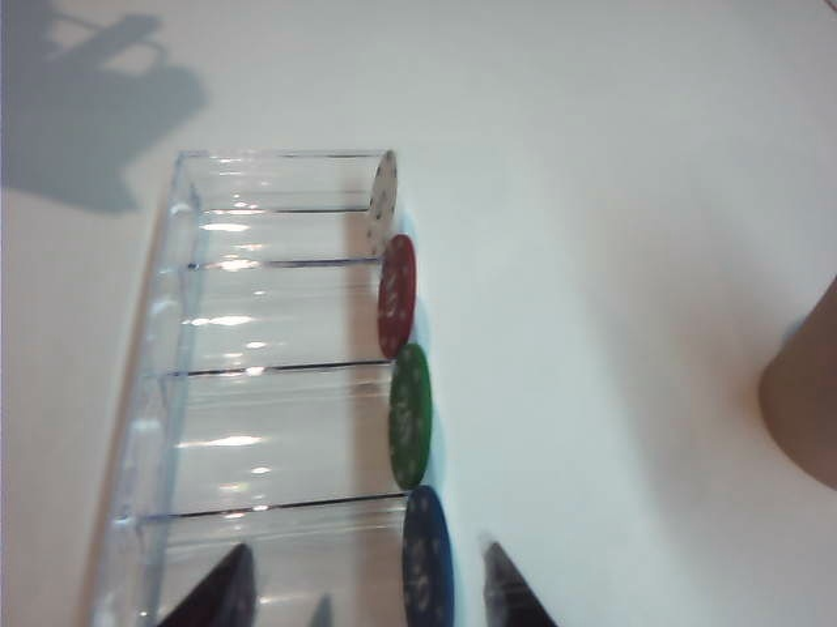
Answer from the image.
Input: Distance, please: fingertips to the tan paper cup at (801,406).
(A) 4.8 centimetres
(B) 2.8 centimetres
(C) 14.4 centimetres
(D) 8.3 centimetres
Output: C
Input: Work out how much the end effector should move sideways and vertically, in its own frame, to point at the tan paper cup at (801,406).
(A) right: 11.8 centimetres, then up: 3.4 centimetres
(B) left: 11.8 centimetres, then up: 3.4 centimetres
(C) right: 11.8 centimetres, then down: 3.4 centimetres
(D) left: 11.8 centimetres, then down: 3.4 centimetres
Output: C
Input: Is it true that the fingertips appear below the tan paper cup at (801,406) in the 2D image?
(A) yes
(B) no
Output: A
